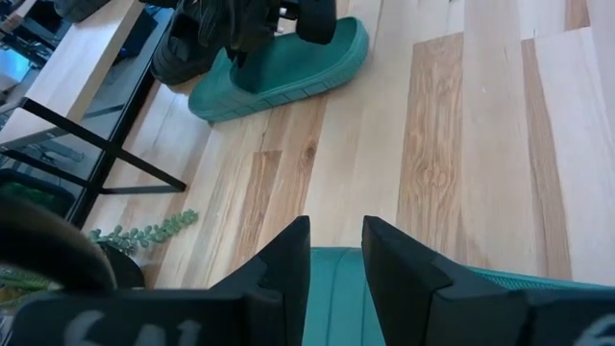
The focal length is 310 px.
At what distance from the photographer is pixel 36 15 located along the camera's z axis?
9.305 feet

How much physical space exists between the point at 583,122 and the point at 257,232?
0.276 metres

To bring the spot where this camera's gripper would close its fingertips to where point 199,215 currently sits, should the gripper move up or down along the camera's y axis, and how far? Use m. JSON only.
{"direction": "down", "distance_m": 0.027}

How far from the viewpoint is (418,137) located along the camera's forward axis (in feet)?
0.877

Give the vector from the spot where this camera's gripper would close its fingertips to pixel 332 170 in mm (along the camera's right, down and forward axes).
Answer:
(11, -25, 188)

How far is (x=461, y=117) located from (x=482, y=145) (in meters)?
0.032

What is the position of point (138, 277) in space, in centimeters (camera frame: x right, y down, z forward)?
(-19.4, 11.5, 35.0)

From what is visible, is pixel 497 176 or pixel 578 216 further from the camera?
pixel 497 176

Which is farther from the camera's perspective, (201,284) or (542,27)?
(201,284)

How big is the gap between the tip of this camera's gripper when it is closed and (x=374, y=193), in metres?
0.162

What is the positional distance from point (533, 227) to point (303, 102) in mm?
251

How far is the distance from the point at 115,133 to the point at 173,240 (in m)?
0.289

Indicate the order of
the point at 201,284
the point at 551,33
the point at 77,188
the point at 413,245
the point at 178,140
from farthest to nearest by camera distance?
the point at 77,188
the point at 178,140
the point at 201,284
the point at 551,33
the point at 413,245

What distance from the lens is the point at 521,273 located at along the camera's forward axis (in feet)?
0.631

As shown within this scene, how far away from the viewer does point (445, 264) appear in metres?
0.070

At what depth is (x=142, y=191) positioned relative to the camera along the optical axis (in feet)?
1.460

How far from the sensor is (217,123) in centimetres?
42.7

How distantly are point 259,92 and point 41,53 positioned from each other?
391.7 cm

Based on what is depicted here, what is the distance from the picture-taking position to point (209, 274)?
316 millimetres

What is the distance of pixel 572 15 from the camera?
9.70 inches

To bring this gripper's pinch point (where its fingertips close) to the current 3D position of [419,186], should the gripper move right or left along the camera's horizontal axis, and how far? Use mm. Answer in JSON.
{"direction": "right", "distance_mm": 78}

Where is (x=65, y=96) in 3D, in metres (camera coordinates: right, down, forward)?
(-0.252, -0.082, 0.318)

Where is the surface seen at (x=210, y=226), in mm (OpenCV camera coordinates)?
(-110, 56, 346)

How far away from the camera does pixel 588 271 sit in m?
0.177

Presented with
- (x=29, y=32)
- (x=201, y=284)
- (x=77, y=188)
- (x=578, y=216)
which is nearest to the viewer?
(x=578, y=216)

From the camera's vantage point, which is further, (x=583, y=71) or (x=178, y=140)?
(x=178, y=140)

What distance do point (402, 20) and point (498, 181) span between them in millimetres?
212
